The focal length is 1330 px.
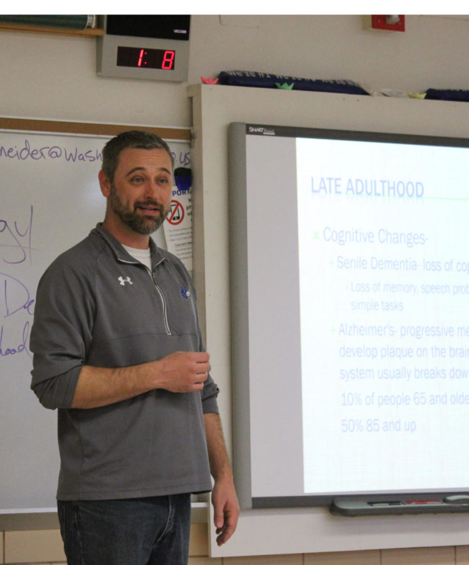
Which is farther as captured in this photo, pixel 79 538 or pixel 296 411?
pixel 296 411

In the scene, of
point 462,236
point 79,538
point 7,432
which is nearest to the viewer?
point 79,538

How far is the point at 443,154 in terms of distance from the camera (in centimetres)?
545

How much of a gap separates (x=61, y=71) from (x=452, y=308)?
5.95ft

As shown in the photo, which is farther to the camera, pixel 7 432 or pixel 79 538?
pixel 7 432

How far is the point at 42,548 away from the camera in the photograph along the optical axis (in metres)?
4.50

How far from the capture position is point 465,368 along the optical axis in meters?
5.34

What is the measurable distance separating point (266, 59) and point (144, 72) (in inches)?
25.1

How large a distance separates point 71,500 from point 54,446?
7.77 ft

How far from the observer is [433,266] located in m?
5.35

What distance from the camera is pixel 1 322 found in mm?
4594

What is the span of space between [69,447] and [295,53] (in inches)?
133

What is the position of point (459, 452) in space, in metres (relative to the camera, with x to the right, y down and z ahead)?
(0.88, 0.67, 5.23)

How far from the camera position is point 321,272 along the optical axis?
5.11 metres

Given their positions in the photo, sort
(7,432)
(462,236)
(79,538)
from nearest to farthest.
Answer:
(79,538) → (7,432) → (462,236)

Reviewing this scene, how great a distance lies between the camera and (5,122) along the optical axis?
15.3ft

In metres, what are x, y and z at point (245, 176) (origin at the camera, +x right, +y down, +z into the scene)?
(0.04, -0.39, 4.95)

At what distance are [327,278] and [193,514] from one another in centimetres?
104

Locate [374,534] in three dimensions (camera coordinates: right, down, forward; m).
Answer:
(0.52, 0.94, 4.96)

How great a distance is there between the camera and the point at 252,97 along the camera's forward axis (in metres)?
5.11

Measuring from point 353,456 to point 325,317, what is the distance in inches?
21.0

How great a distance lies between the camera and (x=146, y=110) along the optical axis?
502cm
